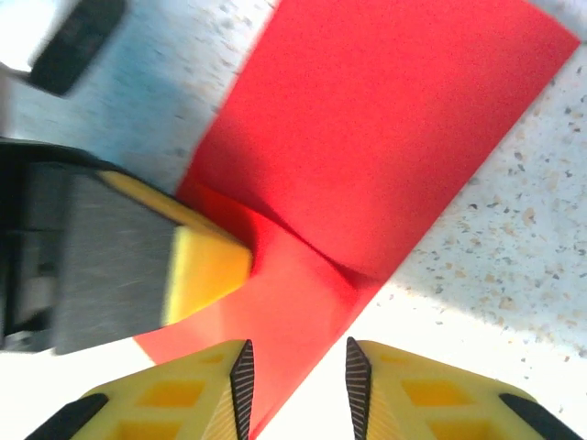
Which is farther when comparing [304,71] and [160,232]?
[304,71]

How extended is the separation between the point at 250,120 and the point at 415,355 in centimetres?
11.0

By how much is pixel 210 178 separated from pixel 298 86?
0.178ft

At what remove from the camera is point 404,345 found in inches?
5.20

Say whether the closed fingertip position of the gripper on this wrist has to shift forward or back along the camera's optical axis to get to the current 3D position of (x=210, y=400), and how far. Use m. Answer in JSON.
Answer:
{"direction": "back", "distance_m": 0.032}

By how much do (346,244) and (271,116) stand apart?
5.9 cm

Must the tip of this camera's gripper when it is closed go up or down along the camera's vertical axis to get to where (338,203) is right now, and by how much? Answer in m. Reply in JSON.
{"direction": "up", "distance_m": 0.042}

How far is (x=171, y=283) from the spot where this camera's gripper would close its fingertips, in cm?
5.0

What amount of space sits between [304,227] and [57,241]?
0.08 meters

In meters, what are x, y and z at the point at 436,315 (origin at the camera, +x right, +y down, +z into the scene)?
(0.050, 0.033, 0.127)

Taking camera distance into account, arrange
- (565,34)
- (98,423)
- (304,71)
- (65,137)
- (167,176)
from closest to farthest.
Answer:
1. (98,423)
2. (565,34)
3. (304,71)
4. (167,176)
5. (65,137)

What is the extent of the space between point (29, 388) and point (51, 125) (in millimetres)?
161

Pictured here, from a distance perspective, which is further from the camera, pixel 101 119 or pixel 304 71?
pixel 101 119

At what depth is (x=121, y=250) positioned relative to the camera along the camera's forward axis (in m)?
0.11

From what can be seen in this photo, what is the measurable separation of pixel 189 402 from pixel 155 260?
5.7 cm

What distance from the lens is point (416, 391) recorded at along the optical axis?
0.229ft

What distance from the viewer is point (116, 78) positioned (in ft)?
0.57

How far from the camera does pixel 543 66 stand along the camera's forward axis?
10.9 centimetres

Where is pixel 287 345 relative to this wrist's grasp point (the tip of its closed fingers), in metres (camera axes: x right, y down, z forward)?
(-0.004, 0.016, 0.056)

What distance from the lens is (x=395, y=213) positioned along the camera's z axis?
130mm

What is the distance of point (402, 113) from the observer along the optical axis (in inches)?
4.96

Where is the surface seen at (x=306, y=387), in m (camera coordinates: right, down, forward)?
(0.005, 0.068, 0.149)

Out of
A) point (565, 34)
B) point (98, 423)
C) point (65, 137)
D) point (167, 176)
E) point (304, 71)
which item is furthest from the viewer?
point (65, 137)

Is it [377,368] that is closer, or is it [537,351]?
[377,368]

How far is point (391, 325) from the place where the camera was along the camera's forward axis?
13.3 cm

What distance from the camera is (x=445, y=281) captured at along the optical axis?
0.410ft

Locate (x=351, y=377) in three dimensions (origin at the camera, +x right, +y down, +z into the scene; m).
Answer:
(0.014, 0.037, 0.086)
